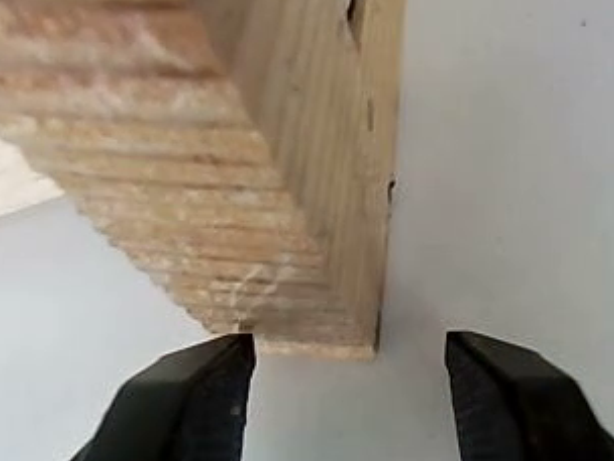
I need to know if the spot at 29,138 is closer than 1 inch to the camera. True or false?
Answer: False.
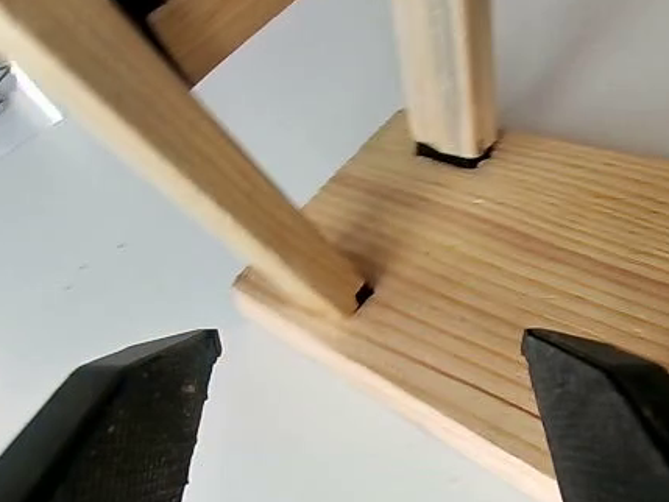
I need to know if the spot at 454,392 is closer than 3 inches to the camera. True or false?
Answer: False.
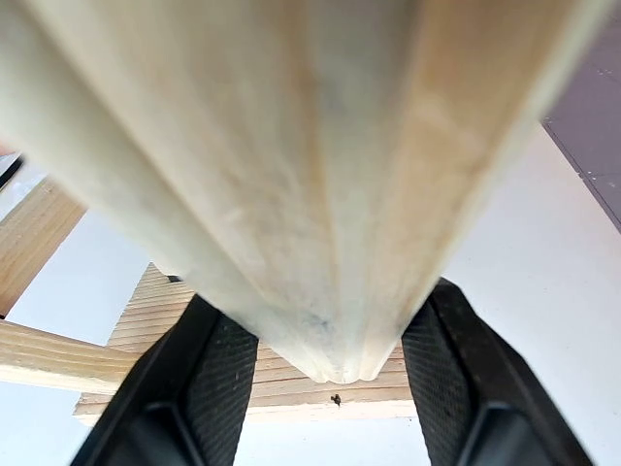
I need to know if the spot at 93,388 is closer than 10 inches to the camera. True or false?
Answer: True.
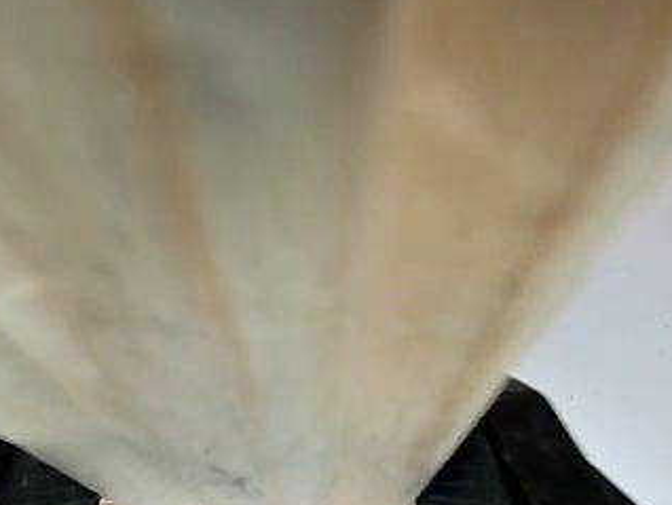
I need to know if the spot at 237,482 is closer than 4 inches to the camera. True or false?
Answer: True.
